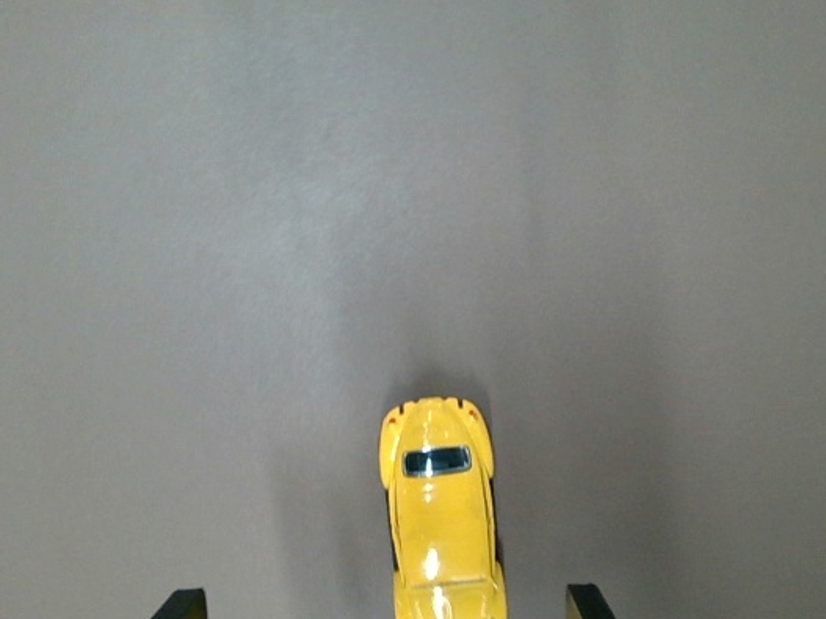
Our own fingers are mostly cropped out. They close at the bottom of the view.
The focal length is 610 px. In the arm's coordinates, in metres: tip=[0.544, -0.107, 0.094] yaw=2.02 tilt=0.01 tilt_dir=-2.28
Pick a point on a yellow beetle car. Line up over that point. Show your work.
Yellow beetle car: at (434, 456)
Going straight down, the gripper lands at: (401, 507)
Offset right in the image ≈ 0.013 m
Offset up in the image ≈ 0.018 m
Image right, in the arm's axes = (cos(yaw), sin(yaw)) = (cos(2.02), sin(2.02)) = (-0.434, 0.901)
Image up, in the arm's axes = (-sin(yaw), cos(yaw)) = (-0.901, -0.434)
Move = offset right × image right + offset up × image up = 0.013 × (-0.434, 0.901) + 0.018 × (-0.901, -0.434) = (-0.022, 0.004) m
Goal = tip + move = (0.544, -0.107) + (-0.022, 0.004) = (0.522, -0.103) m
Length of the move = √((-0.022)² + 0.004²) = 0.022 m
Lined up before moving (within 0.02 m)? 0.022 ≥ 0.02, so no
